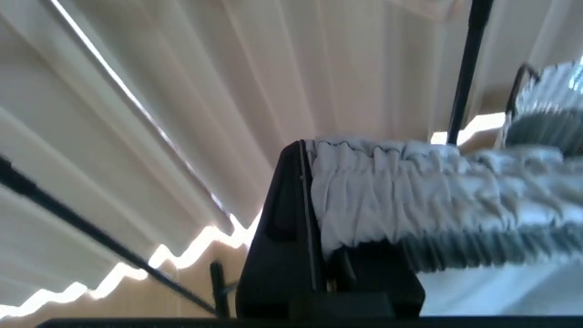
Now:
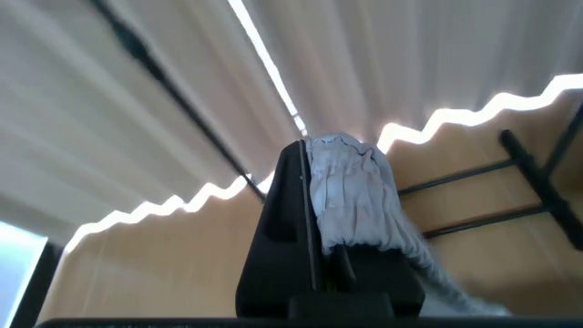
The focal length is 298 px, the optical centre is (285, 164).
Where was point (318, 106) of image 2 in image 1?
[231, 175]
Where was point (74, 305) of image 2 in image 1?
out of view
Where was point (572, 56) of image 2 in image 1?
[441, 123]
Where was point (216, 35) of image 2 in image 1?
[114, 118]
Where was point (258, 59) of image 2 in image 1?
[163, 137]
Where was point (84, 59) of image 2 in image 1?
out of view
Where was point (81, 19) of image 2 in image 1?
out of view
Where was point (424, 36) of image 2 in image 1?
[322, 112]
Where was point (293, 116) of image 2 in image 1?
[207, 186]
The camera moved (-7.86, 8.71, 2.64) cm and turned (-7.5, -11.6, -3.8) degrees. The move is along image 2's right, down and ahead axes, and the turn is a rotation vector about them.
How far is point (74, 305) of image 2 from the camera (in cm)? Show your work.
Same point in image 1: out of view, so can't triangulate
Depth by eye ≈ 127.6 cm
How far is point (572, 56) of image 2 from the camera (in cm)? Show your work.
Same point in image 1: (441, 123)
Lens distortion: too large to triangulate
Depth by eye ≈ 82.0 cm
